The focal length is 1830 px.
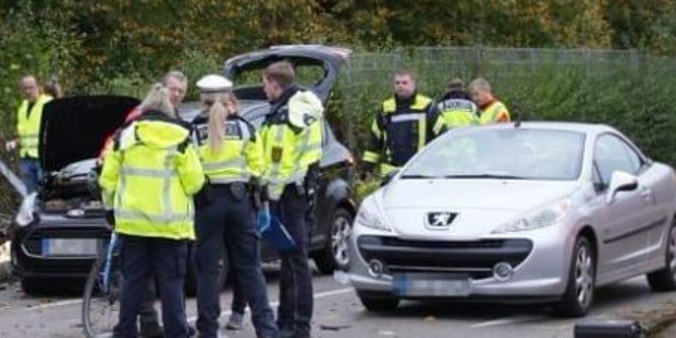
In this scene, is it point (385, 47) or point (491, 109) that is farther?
point (385, 47)

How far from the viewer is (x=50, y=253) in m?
15.2

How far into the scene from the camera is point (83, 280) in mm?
15621

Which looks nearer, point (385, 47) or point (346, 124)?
point (346, 124)

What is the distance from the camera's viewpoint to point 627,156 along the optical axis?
1570 centimetres

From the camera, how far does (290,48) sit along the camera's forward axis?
17268 millimetres

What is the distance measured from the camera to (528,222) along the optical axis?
13.6 metres

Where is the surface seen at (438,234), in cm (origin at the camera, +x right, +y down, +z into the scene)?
(75, 48, 1364)

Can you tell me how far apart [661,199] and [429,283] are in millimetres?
2958

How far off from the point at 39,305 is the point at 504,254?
4044 mm

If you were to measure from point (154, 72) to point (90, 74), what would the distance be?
124 cm

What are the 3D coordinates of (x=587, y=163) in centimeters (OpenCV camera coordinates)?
(196, -4, 1467)

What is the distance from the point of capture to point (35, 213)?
15.3 meters

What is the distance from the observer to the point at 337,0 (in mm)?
40567

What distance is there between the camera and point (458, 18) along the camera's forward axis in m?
42.1

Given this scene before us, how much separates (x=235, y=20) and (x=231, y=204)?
20328 millimetres

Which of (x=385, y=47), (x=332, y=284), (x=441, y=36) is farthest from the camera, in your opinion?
(x=441, y=36)

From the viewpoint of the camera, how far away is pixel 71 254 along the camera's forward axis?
49.8 ft

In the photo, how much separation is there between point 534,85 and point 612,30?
18889mm

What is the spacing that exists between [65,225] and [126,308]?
3.62m

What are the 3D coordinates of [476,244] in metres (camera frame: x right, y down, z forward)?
(1.01, 0.56, 13.56)

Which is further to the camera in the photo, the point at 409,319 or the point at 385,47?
the point at 385,47

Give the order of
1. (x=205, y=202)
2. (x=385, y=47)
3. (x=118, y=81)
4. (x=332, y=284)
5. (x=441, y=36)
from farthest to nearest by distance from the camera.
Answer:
1. (x=441, y=36)
2. (x=385, y=47)
3. (x=118, y=81)
4. (x=332, y=284)
5. (x=205, y=202)
